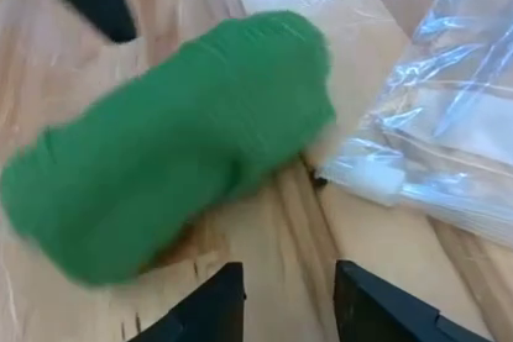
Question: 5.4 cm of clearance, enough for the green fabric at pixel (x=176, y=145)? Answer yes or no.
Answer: yes

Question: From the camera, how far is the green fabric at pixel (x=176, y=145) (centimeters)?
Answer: around 11.0 cm

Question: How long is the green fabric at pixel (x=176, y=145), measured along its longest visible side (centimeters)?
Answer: around 10.2 cm

